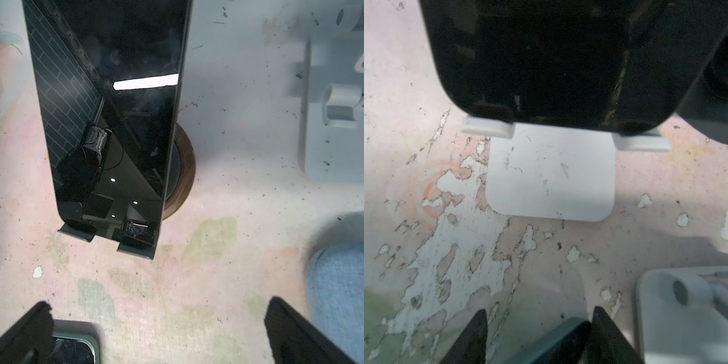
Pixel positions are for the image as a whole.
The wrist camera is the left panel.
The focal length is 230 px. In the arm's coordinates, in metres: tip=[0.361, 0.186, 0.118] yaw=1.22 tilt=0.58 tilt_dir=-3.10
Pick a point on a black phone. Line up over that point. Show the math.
Black phone: pixel (117, 105)
Where the gripper would land: (183, 250)
Error right in the picture ~ -0.019 m
Error up in the picture ~ 0.084 m
Picture right, in the arm's axes = (cos(yaw), sin(yaw)) = (cos(1.22), sin(1.22)) = (0.344, 0.939)
Picture up, in the arm's axes = (-sin(yaw), cos(yaw)) = (-0.939, 0.344)
Move = error right * picture right + error up * picture up = -0.019 * (0.344, 0.939) + 0.084 * (-0.939, 0.344) = (-0.085, 0.011) m
Goal = tip + move = (0.361, 0.186) + (-0.085, 0.011) = (0.276, 0.197) m
Distance to move = sqrt((-0.085)**2 + 0.011**2) = 0.086 m
Lined up before moving (within 0.02 m)? 0.086 >= 0.02, so no
